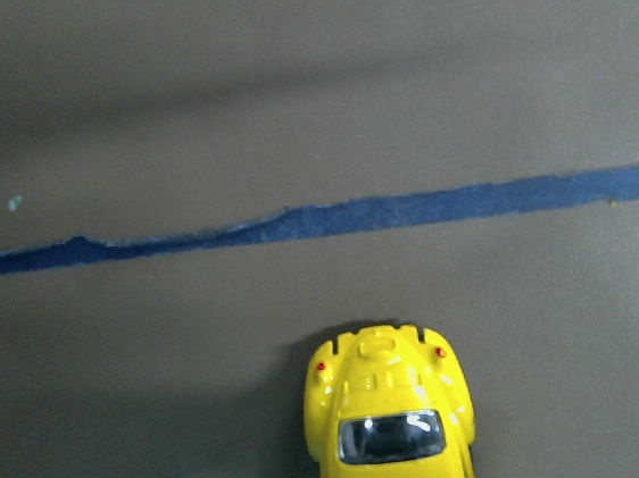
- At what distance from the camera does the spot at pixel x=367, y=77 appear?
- That's 15.4 cm.
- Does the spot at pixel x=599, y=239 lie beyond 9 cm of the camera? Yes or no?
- Yes
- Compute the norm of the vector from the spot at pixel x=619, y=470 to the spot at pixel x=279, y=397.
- About 10.9 cm.
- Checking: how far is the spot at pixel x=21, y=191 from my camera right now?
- Around 16.7 cm.
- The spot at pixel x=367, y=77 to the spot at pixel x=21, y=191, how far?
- They're about 11.3 cm apart.
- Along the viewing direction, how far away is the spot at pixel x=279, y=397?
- Around 16.7 cm.
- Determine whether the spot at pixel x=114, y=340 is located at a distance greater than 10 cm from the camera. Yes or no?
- Yes
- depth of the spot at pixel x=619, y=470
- 16.1 cm or so.
